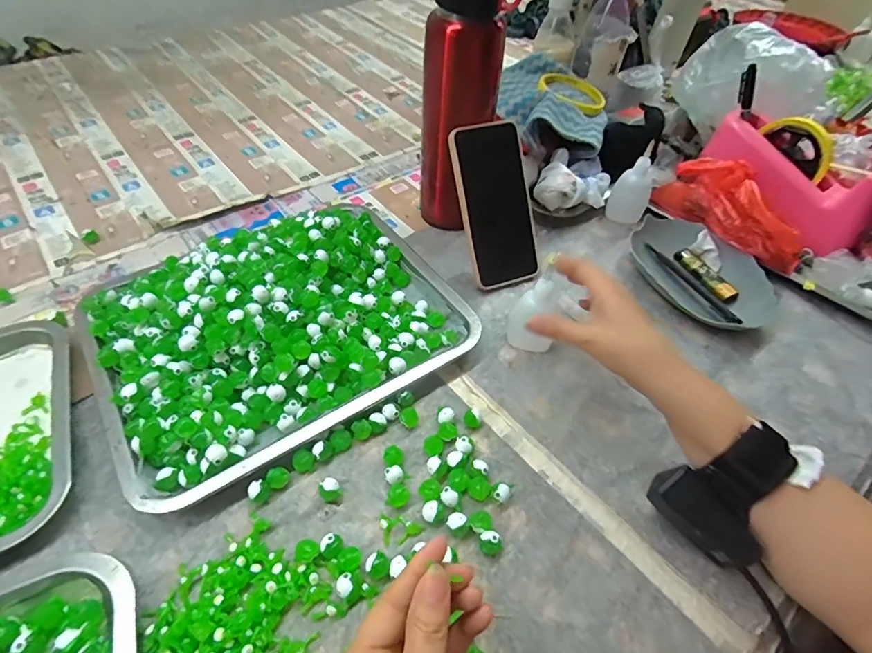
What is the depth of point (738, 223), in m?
0.50
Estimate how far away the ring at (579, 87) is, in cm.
63.8
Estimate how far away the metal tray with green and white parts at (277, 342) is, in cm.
42.6
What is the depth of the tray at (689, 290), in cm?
50.7
